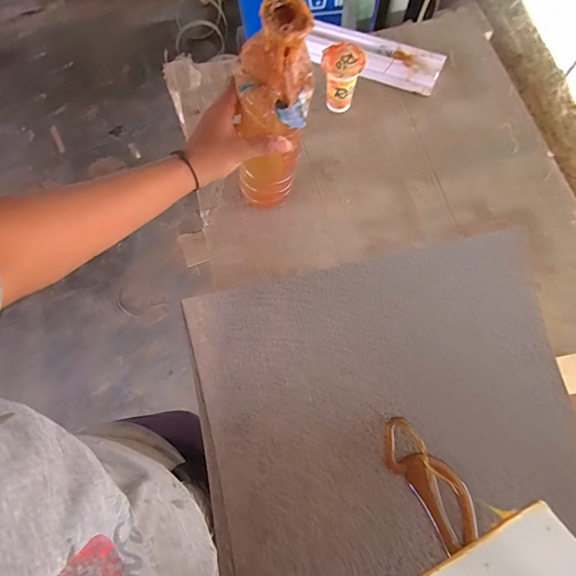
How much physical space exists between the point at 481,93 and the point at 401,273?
48.1 cm

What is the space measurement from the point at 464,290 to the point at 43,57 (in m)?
2.238

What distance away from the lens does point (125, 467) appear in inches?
13.86

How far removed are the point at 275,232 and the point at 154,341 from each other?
0.929 meters

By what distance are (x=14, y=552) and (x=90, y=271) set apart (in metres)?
1.434

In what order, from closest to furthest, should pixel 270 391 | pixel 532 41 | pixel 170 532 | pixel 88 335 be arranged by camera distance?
1. pixel 170 532
2. pixel 270 391
3. pixel 532 41
4. pixel 88 335

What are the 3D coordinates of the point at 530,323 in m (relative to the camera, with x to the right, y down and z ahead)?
(0.289, 0.042, 0.476)

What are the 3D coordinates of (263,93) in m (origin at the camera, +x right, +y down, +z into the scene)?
(-0.027, -0.207, 0.424)

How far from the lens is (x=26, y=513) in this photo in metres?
0.197

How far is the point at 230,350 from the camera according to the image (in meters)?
0.449

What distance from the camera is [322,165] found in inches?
27.08

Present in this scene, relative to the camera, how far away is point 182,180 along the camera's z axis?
1.454ft

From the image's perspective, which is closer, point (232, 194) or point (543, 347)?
point (543, 347)

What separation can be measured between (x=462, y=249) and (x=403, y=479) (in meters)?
0.269

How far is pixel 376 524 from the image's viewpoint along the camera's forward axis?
0.422 meters

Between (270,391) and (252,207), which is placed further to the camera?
(252,207)

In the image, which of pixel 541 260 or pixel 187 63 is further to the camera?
pixel 187 63

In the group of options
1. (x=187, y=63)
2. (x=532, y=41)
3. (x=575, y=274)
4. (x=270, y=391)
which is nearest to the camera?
(x=270, y=391)

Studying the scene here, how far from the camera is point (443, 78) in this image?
0.740 m

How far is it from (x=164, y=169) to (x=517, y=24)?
1.138 meters

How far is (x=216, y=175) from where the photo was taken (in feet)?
1.515

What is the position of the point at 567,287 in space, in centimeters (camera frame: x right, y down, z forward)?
(42.2, 0.0, 60.2)

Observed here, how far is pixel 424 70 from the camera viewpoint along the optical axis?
710 mm
